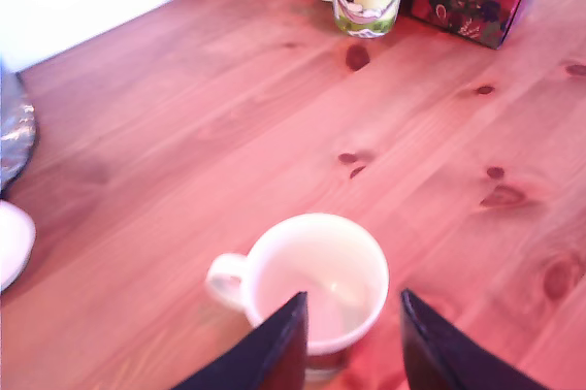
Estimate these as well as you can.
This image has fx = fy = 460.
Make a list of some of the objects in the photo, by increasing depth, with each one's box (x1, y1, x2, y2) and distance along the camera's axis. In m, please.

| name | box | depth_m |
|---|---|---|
| white mug | [205, 214, 389, 356] | 0.311 |
| white plate | [0, 201, 36, 291] | 0.331 |

